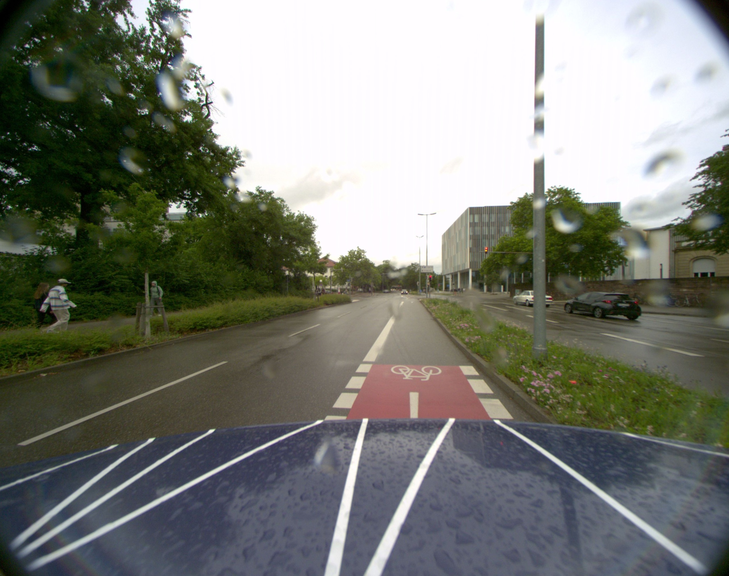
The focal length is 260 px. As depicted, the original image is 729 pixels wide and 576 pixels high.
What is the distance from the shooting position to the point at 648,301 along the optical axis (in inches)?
846

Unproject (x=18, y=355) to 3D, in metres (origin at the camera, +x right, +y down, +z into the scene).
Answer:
(-7.14, 1.33, 5.26)

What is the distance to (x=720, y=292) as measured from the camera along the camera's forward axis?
17704 mm

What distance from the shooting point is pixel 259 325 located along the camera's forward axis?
1196 cm

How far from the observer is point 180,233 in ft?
26.5

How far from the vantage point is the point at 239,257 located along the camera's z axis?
85.0 feet

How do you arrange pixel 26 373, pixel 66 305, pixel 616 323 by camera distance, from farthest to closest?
pixel 616 323 > pixel 66 305 > pixel 26 373

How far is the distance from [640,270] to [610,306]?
2503 inches

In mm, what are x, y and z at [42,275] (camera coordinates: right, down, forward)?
(-14726, -683, 11664)

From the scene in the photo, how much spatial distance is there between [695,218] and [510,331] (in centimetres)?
1926

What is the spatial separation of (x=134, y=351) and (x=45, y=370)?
68.5 inches

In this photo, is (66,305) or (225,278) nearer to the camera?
(66,305)

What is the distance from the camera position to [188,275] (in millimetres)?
16585

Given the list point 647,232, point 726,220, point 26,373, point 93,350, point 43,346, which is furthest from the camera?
point 647,232

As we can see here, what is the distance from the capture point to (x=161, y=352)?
23.6ft

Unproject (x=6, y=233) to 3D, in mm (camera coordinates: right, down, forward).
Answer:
(-66523, -10531, 47307)

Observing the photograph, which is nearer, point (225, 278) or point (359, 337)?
point (359, 337)

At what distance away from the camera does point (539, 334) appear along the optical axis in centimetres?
468

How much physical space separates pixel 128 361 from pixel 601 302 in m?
20.1

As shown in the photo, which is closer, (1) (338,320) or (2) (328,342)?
(2) (328,342)

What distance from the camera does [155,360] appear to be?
6418 millimetres

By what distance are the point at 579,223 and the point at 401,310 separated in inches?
1123

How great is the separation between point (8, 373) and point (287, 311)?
10.1 m
